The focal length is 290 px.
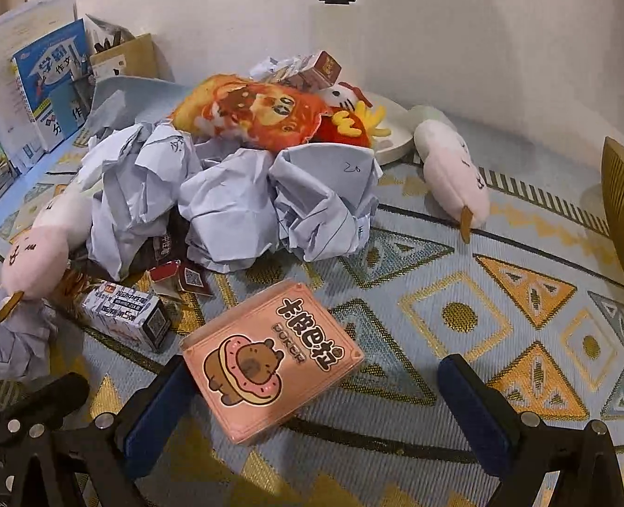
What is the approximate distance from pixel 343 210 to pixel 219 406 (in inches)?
3.45

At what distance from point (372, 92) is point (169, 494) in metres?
0.36

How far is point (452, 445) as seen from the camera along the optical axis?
8.0 centimetres

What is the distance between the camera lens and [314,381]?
0.307 ft

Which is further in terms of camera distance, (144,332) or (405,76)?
(405,76)

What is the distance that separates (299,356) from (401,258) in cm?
7.1

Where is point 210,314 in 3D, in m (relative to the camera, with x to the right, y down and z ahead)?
(-0.046, 0.027, 0.123)

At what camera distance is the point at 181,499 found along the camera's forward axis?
0.224ft

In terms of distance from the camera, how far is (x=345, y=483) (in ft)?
0.24

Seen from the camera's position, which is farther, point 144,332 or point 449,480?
point 144,332

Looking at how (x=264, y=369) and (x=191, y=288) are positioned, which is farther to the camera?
(x=191, y=288)

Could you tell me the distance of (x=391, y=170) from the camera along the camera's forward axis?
0.19m

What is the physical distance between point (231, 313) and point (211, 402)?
36 mm

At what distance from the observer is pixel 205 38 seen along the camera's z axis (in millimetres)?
264

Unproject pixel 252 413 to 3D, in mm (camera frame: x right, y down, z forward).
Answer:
(-21, 54, 86)

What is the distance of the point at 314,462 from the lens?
3.16 inches

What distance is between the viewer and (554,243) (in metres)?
0.14
